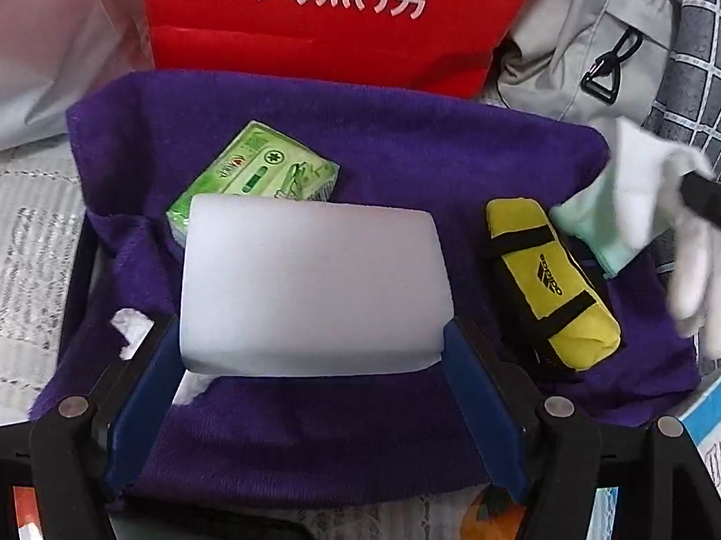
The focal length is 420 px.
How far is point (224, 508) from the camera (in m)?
0.139
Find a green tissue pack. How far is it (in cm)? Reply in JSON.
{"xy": [261, 160], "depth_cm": 20.1}
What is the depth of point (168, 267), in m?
0.189
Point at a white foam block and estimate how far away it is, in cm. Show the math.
Location: (292, 287)
Edge pixels: (313, 375), (324, 202)
Apparent size = √((324 - 313)² + (375 - 202)²) = 173 px
Real size ≈ 5.1 cm
Depth = focal length × real size / apparent size = 420 × 5.1 / 173 = 12.4 cm
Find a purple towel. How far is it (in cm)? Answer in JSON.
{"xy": [360, 439], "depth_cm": 16.5}
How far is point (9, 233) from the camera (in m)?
0.192
